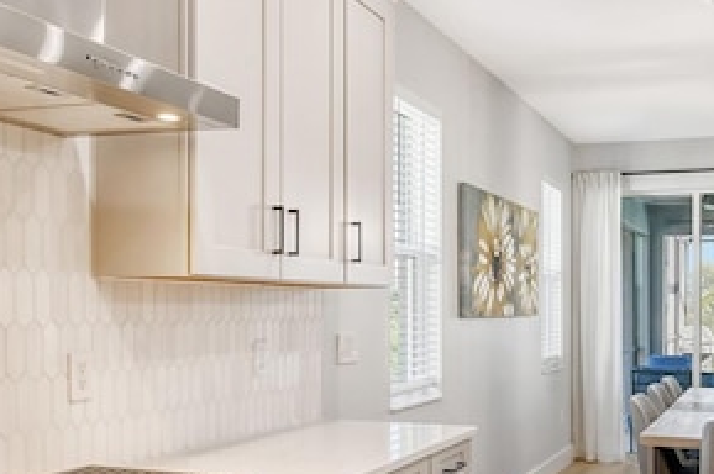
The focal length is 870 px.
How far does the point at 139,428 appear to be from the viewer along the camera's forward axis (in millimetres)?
2364

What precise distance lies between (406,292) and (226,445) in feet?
5.40

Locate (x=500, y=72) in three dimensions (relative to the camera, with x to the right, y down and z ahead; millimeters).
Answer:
(846, -947, 5133)

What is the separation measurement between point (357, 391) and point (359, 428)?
0.58 metres

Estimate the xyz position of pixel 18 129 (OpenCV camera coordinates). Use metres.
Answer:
(-0.76, -0.23, 2.12)

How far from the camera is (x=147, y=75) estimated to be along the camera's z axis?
1.80m

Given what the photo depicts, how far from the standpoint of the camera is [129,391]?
2349 mm

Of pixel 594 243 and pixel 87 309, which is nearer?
pixel 87 309

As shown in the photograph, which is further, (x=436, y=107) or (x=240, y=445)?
(x=436, y=107)

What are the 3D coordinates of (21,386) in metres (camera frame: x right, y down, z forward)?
(-0.75, 0.34, 2.06)

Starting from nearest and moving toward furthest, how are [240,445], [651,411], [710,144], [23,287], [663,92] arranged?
[23,287], [240,445], [651,411], [663,92], [710,144]

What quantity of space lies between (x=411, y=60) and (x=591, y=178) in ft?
11.0

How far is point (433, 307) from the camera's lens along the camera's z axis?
4.34 metres

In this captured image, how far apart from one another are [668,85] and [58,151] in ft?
13.2

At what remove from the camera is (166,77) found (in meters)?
1.85

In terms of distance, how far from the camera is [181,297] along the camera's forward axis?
101 inches

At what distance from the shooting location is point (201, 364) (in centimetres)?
262

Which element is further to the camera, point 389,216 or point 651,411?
point 651,411

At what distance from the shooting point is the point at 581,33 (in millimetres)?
4314

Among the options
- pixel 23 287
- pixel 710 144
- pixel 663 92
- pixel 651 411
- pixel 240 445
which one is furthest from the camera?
pixel 710 144

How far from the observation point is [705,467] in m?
3.45

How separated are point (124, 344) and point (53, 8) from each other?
0.87m

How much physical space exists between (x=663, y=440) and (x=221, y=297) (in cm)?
214
